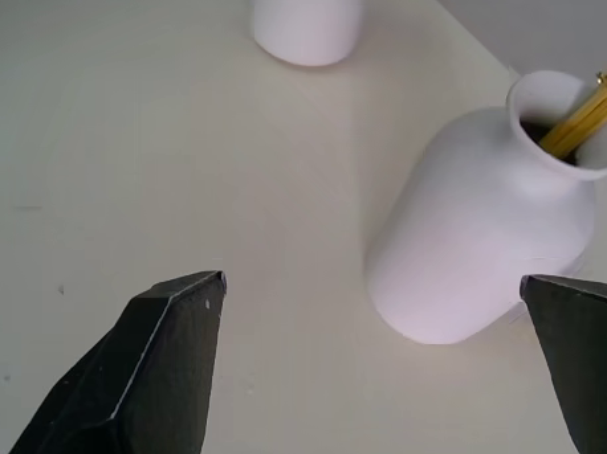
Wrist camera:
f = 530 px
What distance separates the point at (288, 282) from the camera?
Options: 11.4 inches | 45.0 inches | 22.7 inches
11.4 inches
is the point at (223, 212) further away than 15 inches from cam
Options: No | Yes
No
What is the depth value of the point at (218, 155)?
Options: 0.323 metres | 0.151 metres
0.323 metres
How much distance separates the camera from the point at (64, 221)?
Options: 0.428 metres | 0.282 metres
0.282 metres
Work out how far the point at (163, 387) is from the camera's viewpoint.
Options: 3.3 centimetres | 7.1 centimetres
7.1 centimetres
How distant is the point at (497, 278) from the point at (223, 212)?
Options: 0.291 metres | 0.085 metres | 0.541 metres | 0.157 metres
0.157 metres
